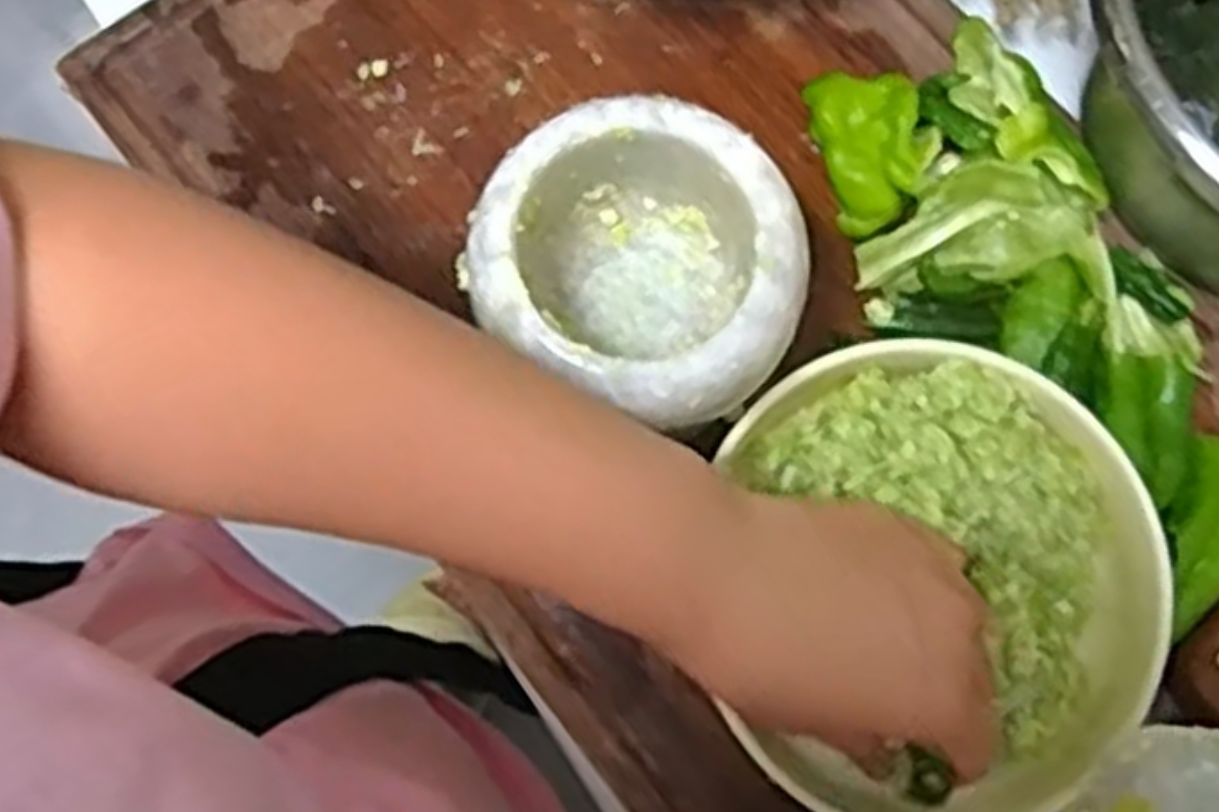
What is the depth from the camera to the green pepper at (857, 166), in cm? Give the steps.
Edges: (836, 70), (869, 238)
True size across the view ~ 6.6 cm
Apparent size = sqrt((869 - 836)**2 + (238 - 70)**2) = 171 px
Focal length ~ 1270 px
Depth = focal length * true size / apparent size = 1270 * 6.6 / 171 = 49.0 cm
